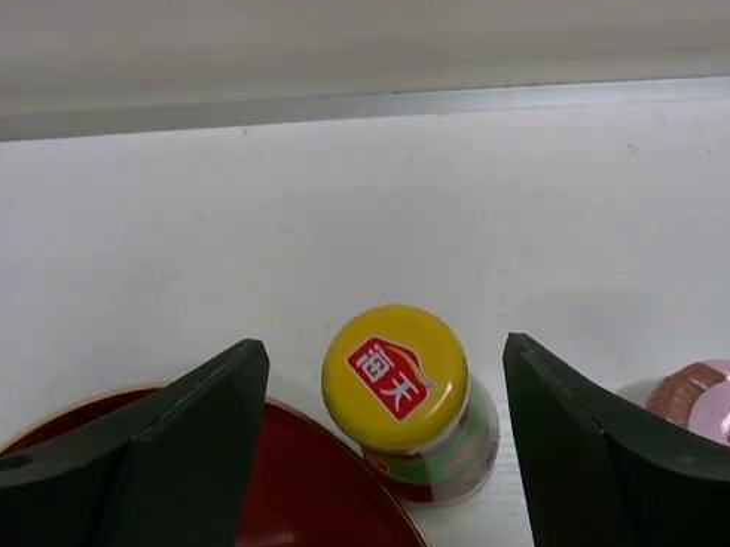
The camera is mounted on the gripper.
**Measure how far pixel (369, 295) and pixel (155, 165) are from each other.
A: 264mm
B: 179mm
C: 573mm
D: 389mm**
B

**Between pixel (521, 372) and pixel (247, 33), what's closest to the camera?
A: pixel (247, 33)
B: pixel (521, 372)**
B

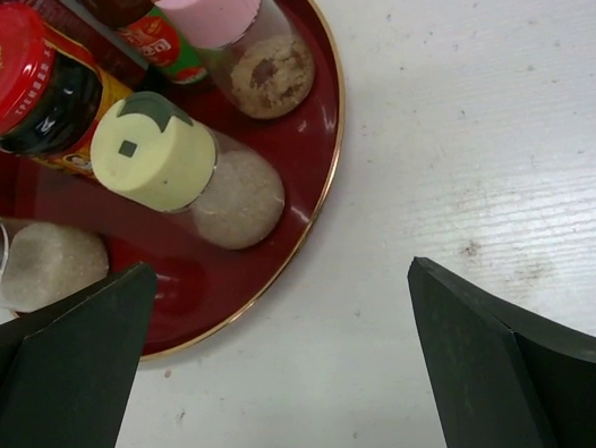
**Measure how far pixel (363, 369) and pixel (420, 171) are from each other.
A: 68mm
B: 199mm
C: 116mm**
C

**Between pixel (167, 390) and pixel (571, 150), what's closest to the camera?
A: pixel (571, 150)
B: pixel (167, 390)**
A

